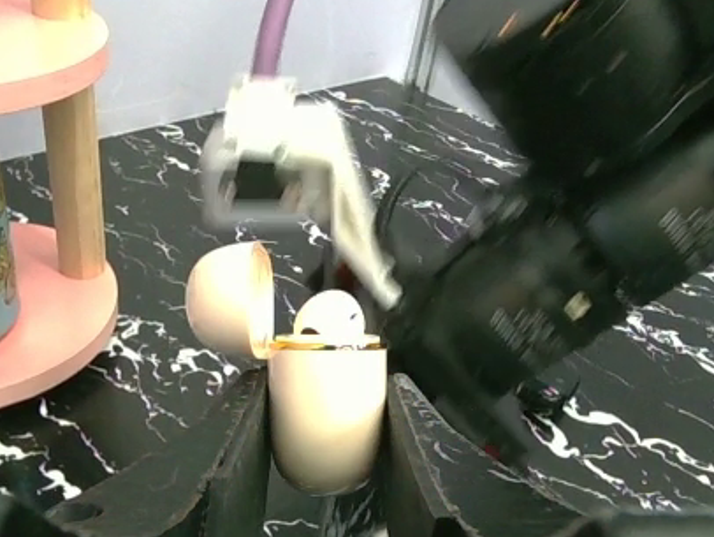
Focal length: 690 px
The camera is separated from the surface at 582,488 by 0.409 metres.
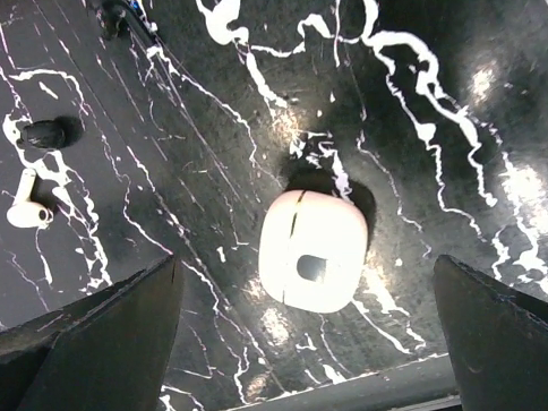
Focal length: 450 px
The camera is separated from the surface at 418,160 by 0.175 metres.
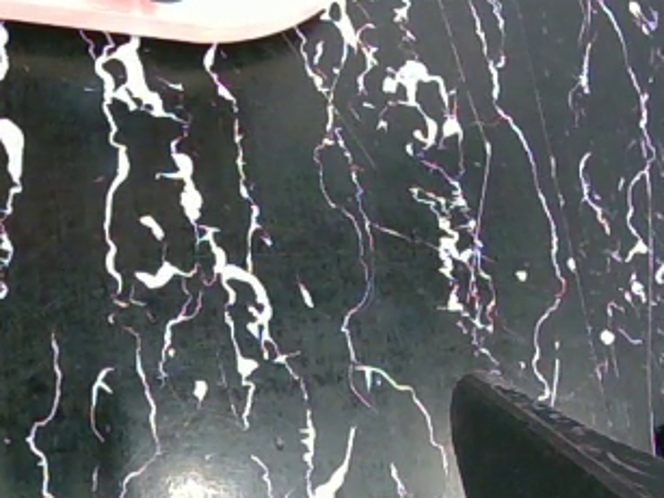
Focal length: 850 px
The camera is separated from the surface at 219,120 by 0.357 metres.
